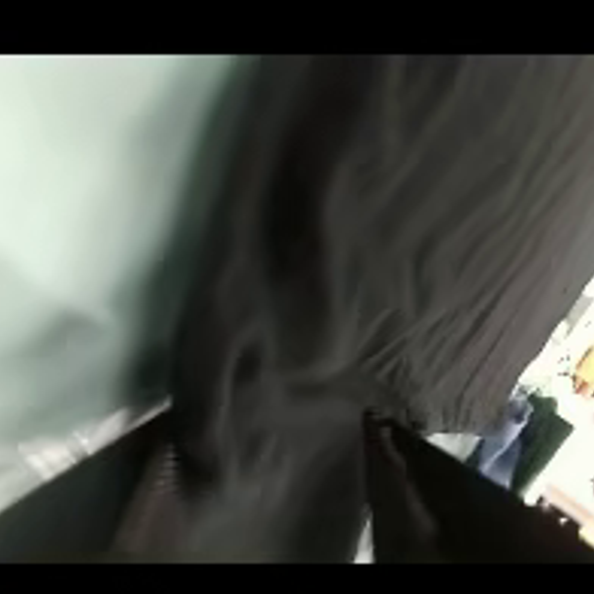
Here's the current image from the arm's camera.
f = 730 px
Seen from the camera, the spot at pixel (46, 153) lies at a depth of 107 millimeters.
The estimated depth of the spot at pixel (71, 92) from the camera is 105 millimeters.
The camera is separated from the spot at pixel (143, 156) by 122 millimeters.
